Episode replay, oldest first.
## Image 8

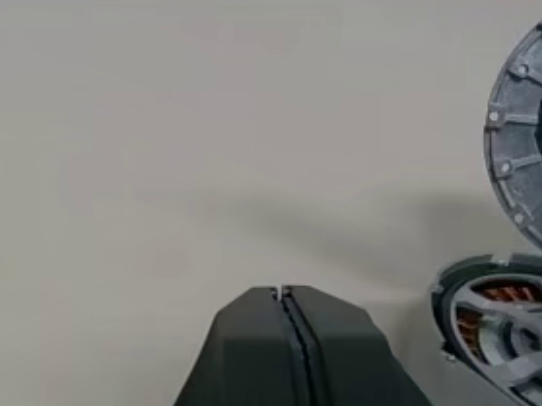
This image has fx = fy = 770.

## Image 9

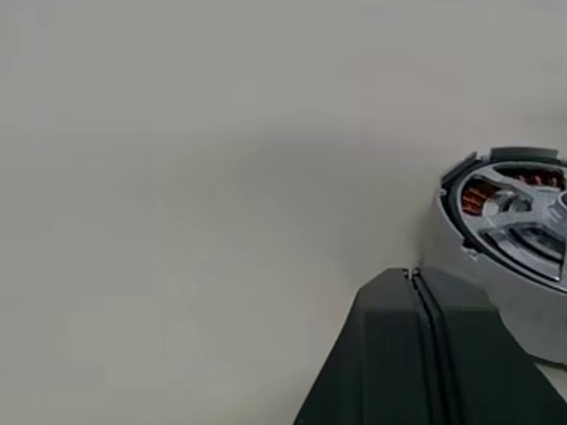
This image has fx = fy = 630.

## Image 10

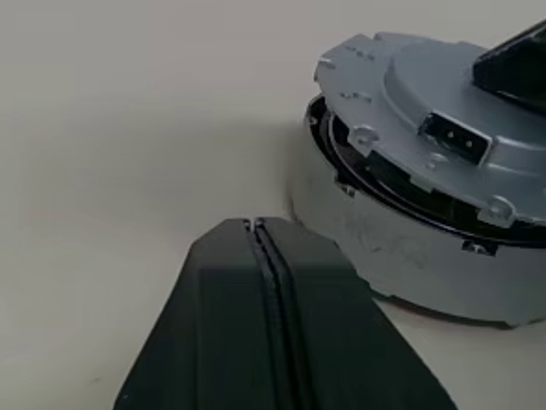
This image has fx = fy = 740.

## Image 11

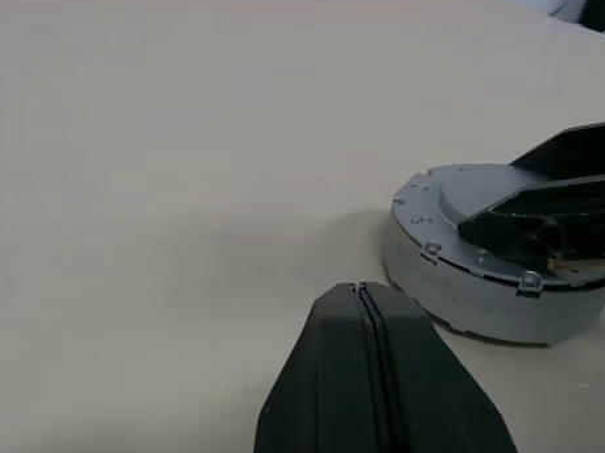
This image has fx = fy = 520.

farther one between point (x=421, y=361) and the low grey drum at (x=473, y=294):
the low grey drum at (x=473, y=294)
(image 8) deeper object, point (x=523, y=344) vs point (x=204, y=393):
point (x=523, y=344)
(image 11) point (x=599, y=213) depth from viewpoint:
6 inches
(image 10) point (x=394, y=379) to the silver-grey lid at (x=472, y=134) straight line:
5 inches
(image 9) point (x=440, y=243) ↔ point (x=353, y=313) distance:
5 inches
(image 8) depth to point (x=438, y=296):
9 inches
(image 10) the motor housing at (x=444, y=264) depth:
7 inches
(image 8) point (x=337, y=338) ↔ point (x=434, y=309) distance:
6 inches
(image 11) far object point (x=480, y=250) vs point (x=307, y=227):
point (x=307, y=227)
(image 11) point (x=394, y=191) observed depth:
11 inches
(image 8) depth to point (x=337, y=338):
3 inches
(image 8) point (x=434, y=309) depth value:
8 inches
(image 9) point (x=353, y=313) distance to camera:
3 inches
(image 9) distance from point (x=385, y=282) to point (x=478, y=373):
1 inch
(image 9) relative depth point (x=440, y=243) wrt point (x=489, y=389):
5 inches
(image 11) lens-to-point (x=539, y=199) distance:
7 inches
